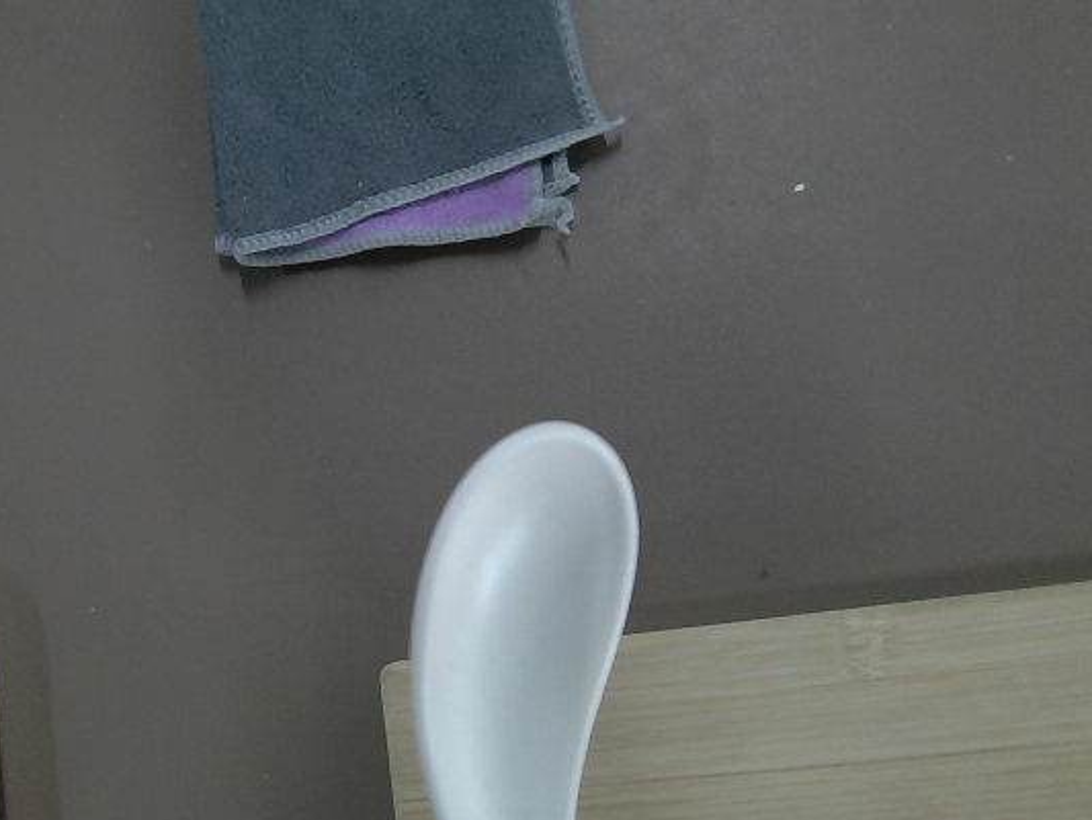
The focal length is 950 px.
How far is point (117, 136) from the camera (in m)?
0.343
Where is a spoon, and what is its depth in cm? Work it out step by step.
Location: (525, 583)
Edges: (414, 685), (594, 714)
Size in the image = sqrt((594 - 414)^2 + (714 - 685)^2) = 182 px
Actual size: about 3.2 cm
Distance = focal length * actual size / size in the image = 950 * 3.2 / 182 = 16.7 cm
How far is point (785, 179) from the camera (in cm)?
30.1
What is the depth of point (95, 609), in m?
0.328
